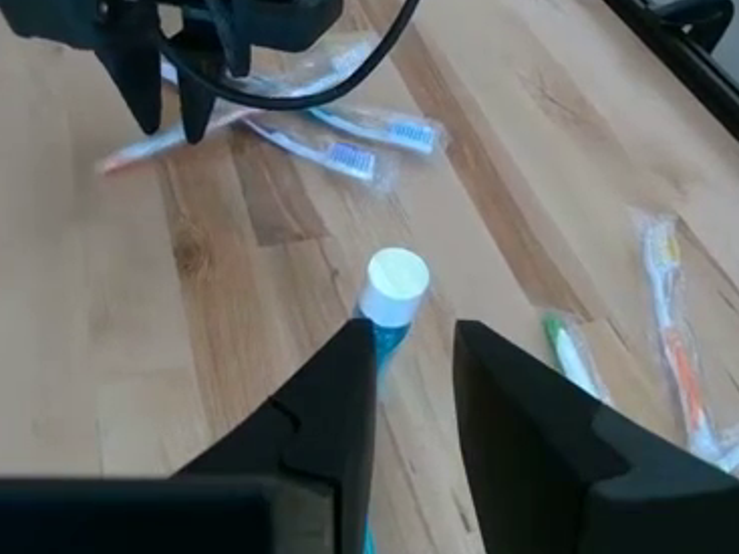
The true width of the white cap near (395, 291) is 21 millimeters.
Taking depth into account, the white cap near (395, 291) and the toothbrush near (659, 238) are 225 millimeters apart.
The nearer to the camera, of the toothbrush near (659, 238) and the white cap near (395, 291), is the white cap.
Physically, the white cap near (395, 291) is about 29 millimeters in length.
